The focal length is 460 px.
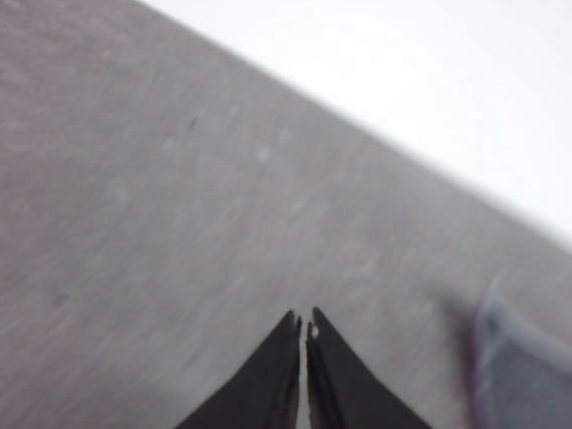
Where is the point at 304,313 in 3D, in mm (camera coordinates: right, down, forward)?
(12, 65, 297)

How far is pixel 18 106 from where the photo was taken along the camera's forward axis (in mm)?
327

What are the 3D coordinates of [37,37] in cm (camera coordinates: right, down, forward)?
(-21.8, -15.6, 41.2)

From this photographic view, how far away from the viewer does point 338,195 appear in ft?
1.456

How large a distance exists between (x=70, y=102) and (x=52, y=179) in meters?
0.100

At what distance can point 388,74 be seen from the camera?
0.664 meters

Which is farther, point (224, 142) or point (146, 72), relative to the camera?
point (146, 72)

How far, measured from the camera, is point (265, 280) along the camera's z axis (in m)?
0.304

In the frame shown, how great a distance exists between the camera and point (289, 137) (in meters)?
0.498

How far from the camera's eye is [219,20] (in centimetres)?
65.1

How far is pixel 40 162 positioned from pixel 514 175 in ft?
2.163

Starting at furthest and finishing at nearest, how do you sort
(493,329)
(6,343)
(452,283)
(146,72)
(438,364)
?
(146,72) > (452,283) > (493,329) > (438,364) > (6,343)

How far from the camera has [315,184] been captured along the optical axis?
1.442ft

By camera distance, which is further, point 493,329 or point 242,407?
point 493,329

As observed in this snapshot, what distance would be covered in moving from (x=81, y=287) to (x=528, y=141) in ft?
2.196

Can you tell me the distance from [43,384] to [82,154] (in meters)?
0.170

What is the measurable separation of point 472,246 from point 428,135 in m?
0.254

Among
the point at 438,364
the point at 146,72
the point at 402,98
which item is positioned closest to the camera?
the point at 438,364

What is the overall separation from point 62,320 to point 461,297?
1.031 ft

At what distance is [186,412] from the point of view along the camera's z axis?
21.2cm

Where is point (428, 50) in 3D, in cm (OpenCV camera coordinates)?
(20.3, -23.3, 64.8)

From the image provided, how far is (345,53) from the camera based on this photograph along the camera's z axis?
65.6 centimetres

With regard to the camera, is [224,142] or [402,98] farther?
[402,98]
